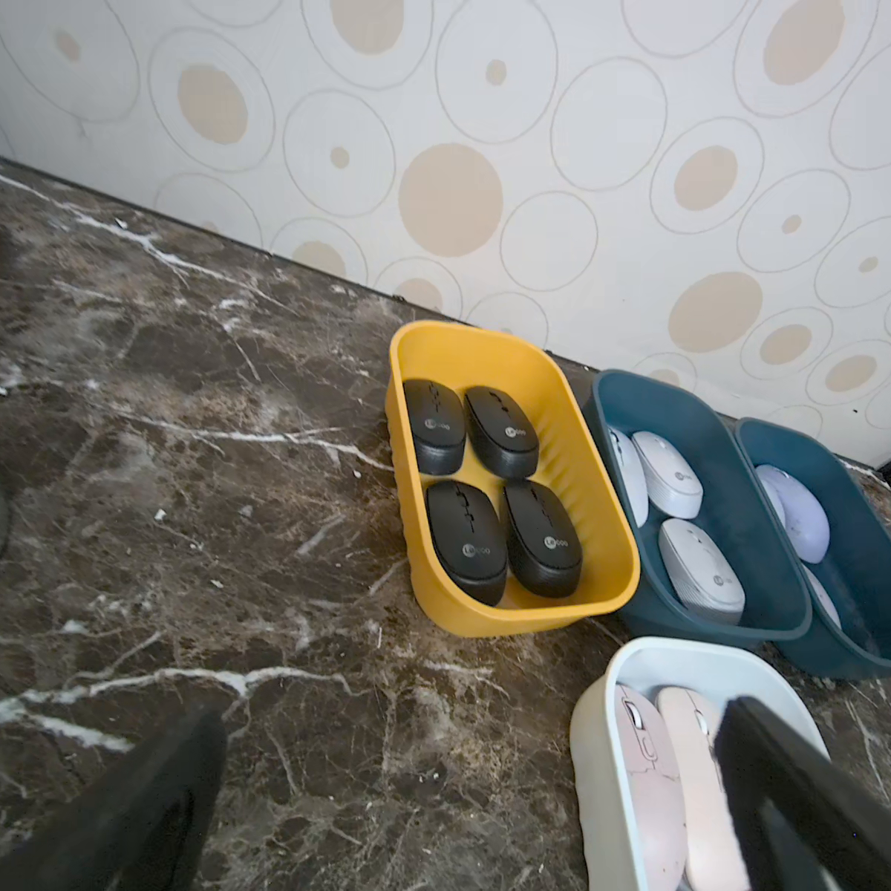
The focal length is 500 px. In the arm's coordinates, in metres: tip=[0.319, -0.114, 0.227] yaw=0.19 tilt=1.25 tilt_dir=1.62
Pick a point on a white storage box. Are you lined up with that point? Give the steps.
White storage box: pixel (655, 663)
Going straight down, the gripper lands at: (301, 858)
Error right in the image ≈ 0.207 m
Error up in the image ≈ 0.102 m
Image right, in the arm's axes = (cos(yaw), sin(yaw)) = (cos(0.19), sin(0.19)) = (0.982, 0.189)
Image up, in the arm's axes = (-sin(yaw), cos(yaw)) = (-0.189, 0.982)
Move = error right × image right + error up × image up = 0.207 × (0.982, 0.189) + 0.102 × (-0.189, 0.982) = (0.184, 0.139) m
Target = tip + move = (0.319, -0.114) + (0.184, 0.139) = (0.503, 0.025) m
Distance to move = √(0.184² + 0.139²) = 0.231 m
Lined up (within 0.02 m)? 0.231 ≥ 0.02, so no
